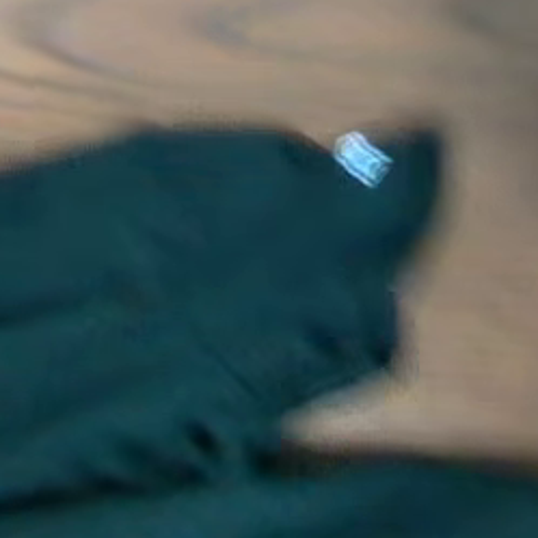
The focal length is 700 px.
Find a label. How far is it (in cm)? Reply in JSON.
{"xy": [359, 160], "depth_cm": 34.6}
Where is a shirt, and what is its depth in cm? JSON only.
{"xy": [55, 333], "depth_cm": 35.7}
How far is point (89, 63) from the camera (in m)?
0.383
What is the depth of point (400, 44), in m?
0.355
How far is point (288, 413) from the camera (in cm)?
33.0
